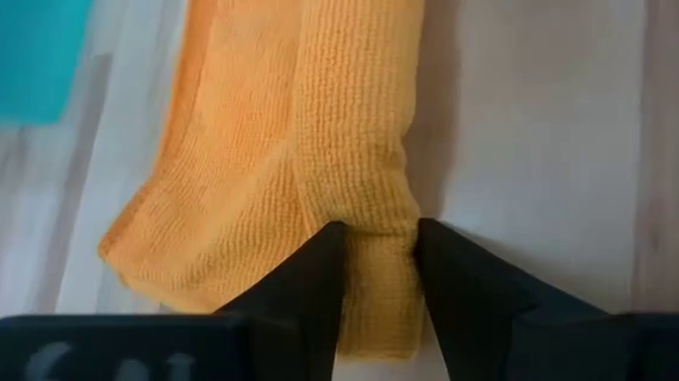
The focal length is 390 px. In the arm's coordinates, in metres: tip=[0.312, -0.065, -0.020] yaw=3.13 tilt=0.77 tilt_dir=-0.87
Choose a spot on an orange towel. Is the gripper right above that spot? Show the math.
Orange towel: at (281, 161)
Where the gripper would land: (379, 238)
Offset right in the image ≈ -0.026 m
Offset up in the image ≈ 0.023 m
Image right, in the arm's axes = (cos(yaw), sin(yaw)) = (cos(3.13), sin(3.13)) = (-1.000, 0.012)
Image up, in the arm's axes = (-sin(yaw), cos(yaw)) = (-0.012, -1.000)
Move = offset right × image right + offset up × image up = -0.026 × (-1.000, 0.012) + 0.023 × (-0.012, -1.000) = (0.026, -0.023) m
Target = tip + move = (0.312, -0.065) + (0.026, -0.023) = (0.338, -0.088) m
Length of the move = √(0.026² + (-0.023)²) = 0.035 m
Lined up (within 0.02 m)? 0.035 ≥ 0.02, so no
